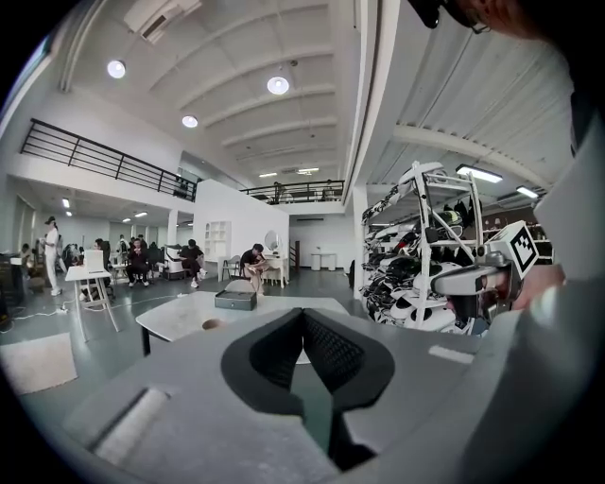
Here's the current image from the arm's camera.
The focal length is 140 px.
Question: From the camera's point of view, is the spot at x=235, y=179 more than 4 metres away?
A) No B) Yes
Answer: B

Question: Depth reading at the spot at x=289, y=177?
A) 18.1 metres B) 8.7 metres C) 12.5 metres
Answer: B

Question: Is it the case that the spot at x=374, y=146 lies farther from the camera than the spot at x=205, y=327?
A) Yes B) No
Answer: A

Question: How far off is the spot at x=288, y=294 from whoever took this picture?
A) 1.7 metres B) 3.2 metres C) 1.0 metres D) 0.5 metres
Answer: B

